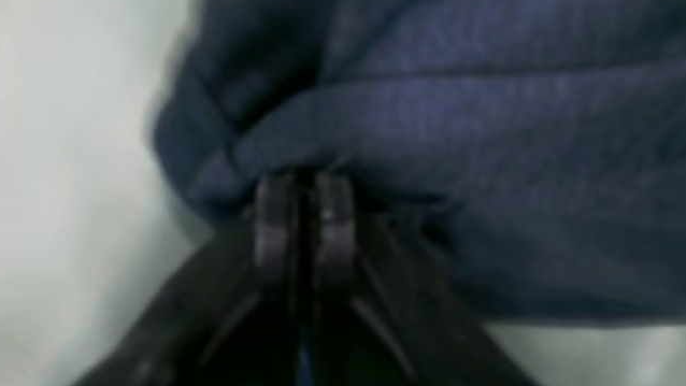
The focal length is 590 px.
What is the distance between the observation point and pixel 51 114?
144mm

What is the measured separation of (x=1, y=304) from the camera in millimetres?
138

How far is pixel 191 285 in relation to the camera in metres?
0.09

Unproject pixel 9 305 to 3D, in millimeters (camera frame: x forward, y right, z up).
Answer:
(138, -83, -28)

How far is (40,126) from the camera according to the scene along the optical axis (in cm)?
14.3

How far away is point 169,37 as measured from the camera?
0.15 metres

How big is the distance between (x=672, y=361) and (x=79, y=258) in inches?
6.23

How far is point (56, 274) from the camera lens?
140 millimetres

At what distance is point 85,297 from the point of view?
141mm

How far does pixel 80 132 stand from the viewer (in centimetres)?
14.4

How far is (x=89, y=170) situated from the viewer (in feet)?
0.47

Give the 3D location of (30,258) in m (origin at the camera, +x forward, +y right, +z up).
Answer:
(0.140, -0.078, -0.016)

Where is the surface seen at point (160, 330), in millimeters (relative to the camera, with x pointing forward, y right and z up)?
(76, -24, -18)
